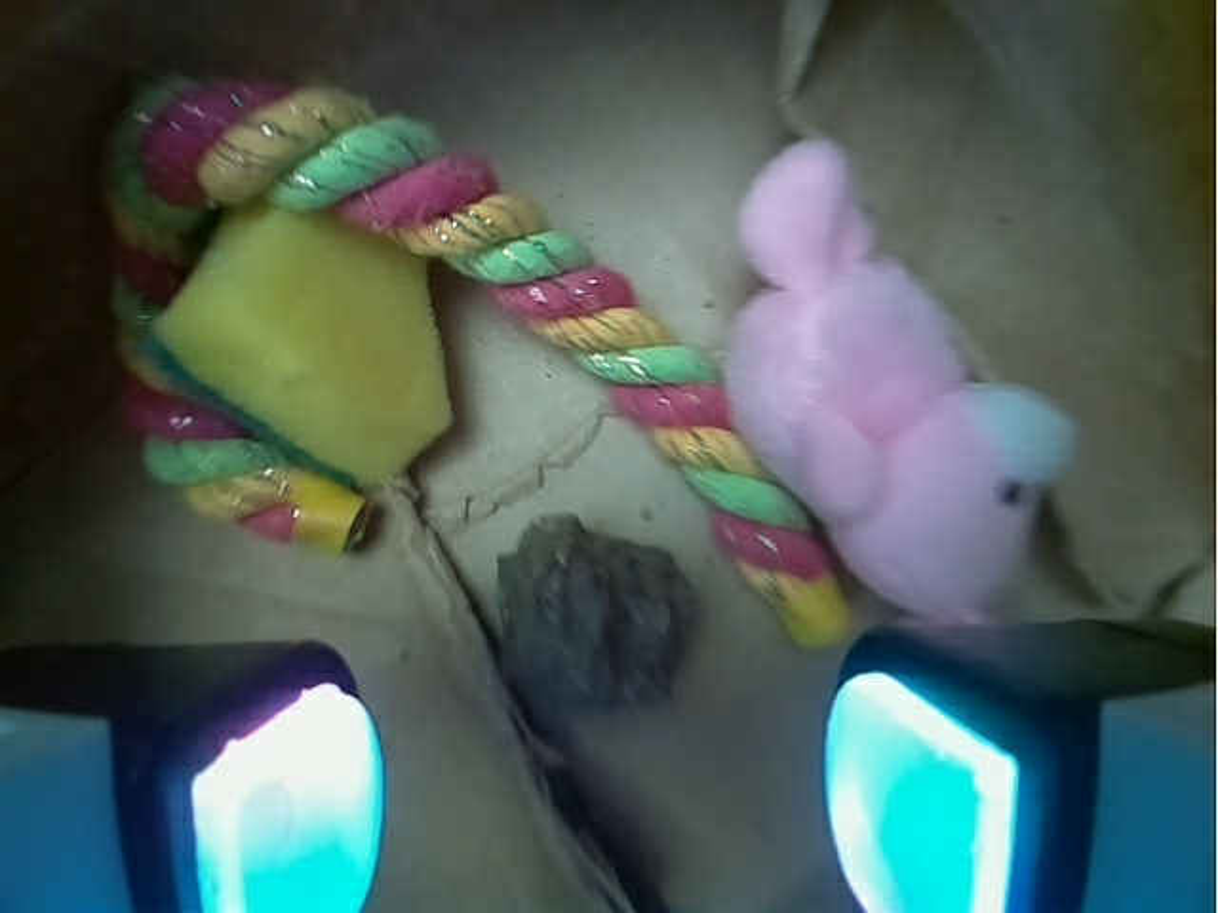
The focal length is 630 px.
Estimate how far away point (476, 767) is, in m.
0.126
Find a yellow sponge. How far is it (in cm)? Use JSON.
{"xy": [301, 322], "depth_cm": 9.7}
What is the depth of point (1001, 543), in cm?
9.6
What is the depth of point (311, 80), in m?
0.118
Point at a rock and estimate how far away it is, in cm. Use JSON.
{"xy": [598, 609], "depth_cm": 12.1}
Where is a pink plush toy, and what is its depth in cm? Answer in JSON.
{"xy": [923, 466], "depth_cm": 9.5}
